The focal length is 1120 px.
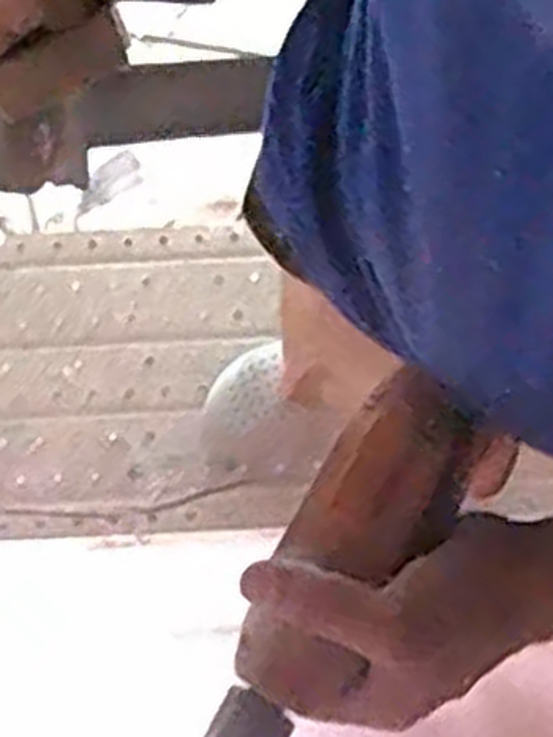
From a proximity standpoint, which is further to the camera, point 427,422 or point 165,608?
point 165,608

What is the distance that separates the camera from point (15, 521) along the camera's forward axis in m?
1.56

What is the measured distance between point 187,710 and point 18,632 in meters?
0.26

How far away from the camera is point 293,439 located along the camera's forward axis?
1.57m

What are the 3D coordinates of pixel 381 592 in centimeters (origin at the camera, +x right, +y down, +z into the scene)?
(4.4, 9.5, 49.9)

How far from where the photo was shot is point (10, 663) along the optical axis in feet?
4.79

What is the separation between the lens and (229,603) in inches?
57.89

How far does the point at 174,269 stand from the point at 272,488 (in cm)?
33.6

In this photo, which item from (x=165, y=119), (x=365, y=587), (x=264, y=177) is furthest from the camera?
(x=165, y=119)

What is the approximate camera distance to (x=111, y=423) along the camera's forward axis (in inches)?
62.28

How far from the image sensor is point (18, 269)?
1.58 metres

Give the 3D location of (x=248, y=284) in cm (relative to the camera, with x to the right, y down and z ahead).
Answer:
(-4.0, -11.9, 158.8)

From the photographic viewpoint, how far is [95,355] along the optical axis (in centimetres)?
158.7

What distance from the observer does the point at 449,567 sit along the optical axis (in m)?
0.51

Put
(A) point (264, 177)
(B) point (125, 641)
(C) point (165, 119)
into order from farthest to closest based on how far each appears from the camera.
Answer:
(B) point (125, 641) → (C) point (165, 119) → (A) point (264, 177)

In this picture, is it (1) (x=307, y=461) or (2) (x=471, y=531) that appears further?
(1) (x=307, y=461)

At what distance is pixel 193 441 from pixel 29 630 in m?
0.33

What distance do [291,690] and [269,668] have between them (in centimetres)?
1.5

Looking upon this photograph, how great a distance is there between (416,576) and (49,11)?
357 mm

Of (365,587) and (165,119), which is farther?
(165,119)

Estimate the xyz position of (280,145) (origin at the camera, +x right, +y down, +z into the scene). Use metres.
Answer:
(0.002, -0.123, 0.609)

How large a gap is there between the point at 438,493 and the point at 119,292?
1.13 metres

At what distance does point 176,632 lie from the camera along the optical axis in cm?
145.8
